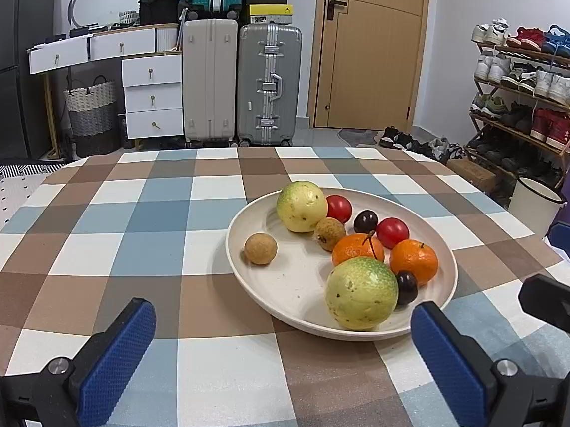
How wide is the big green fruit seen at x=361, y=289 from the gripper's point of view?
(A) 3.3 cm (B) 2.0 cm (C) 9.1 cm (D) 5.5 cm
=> D
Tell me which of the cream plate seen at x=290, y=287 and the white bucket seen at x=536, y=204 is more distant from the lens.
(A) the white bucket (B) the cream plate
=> A
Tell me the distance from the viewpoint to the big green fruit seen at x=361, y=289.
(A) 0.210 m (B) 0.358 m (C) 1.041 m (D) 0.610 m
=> A
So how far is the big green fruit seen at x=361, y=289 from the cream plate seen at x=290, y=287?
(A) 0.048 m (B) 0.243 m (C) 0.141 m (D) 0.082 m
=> D
